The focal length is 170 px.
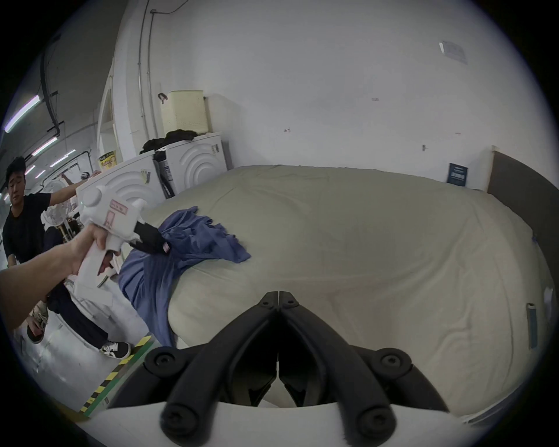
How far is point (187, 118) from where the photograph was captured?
1115mm

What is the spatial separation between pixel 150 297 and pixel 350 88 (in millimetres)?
1364

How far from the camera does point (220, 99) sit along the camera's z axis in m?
1.207

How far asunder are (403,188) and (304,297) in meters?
0.677

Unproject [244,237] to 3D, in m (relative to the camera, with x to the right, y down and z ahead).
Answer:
(-0.095, 0.037, 0.441)

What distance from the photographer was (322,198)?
588mm

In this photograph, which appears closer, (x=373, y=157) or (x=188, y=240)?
(x=188, y=240)

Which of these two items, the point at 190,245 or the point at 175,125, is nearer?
the point at 190,245

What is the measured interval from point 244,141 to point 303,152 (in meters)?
0.568

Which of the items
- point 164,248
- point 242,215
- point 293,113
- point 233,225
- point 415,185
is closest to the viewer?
point 164,248

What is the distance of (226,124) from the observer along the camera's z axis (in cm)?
132.6

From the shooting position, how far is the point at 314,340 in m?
0.058

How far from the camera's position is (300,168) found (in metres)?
1.004

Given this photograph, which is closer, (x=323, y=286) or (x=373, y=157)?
(x=323, y=286)

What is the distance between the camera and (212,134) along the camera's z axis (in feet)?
3.922

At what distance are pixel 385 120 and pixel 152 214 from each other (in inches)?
57.73

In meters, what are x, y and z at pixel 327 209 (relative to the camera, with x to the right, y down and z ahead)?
(0.153, -0.046, 0.514)

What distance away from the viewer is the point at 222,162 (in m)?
1.362

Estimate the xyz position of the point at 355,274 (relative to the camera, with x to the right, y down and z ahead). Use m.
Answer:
(0.146, 0.099, 0.289)

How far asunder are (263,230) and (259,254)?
9.5 cm

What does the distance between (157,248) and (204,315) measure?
0.180 metres

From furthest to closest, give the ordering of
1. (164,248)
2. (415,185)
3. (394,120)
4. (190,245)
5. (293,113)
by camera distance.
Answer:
(293,113) > (394,120) > (415,185) > (190,245) > (164,248)

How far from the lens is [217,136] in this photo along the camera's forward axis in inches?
49.01
